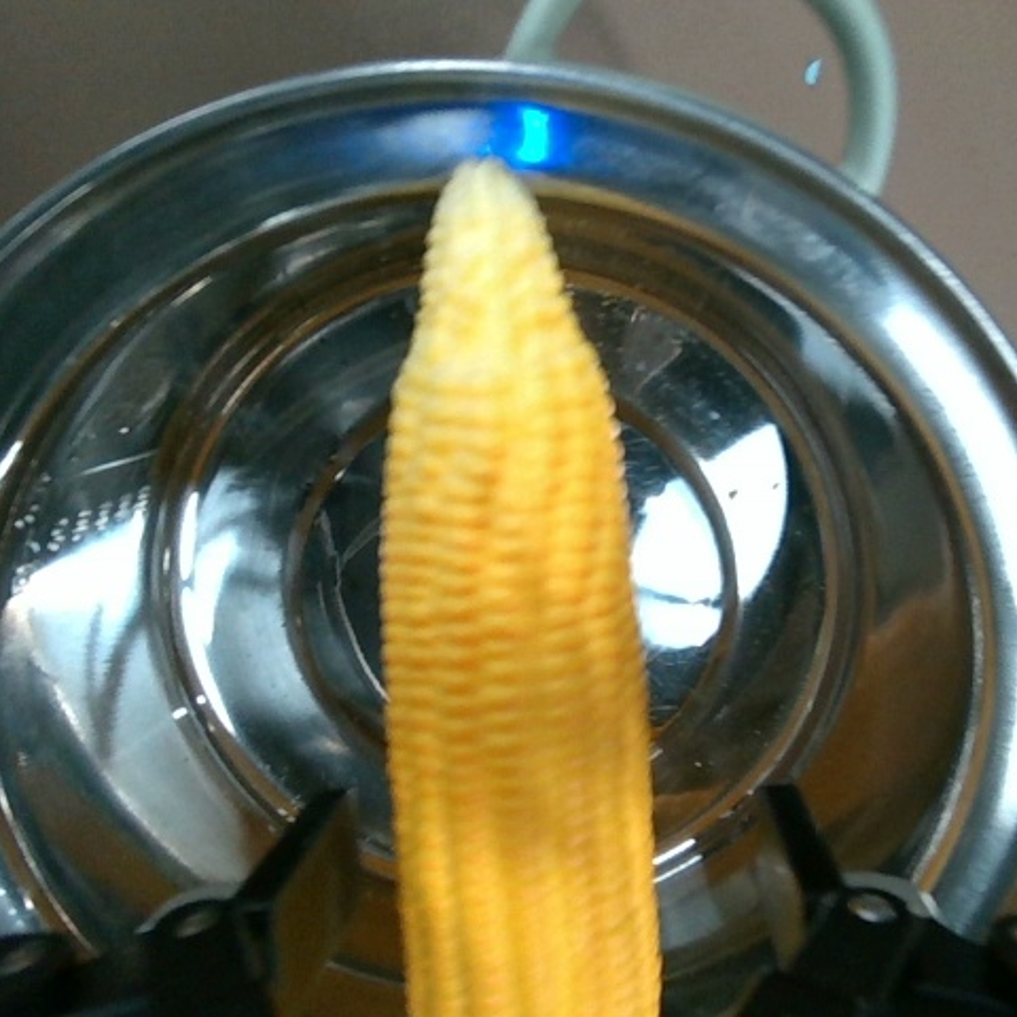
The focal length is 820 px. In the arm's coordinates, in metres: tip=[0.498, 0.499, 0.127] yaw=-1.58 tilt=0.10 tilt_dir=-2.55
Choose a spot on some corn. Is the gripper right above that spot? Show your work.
Corn: pixel (511, 640)
Where the gripper would land: (559, 810)
Gap right in the image ≈ -0.007 m
Gap up in the image ≈ 0.042 m
Image right, in the arm's axes = (cos(yaw), sin(yaw)) = (cos(-1.58), sin(-1.58)) = (-0.009, -1.000)
Image up, in the arm's axes = (-sin(yaw), cos(yaw)) = (1.000, -0.009)
Move = gap right × image right + gap up × image up = -0.007 × (-0.009, -1.000) + 0.042 × (1.000, -0.009) = (0.042, 0.007) m
New position = tip + move = (0.498, 0.499) + (0.042, 0.007) = (0.540, 0.506) m
Length of the move = √(0.042² + 0.007²) = 0.043 m
Lined up (within 0.02 m)? 0.043 ≥ 0.02, so no
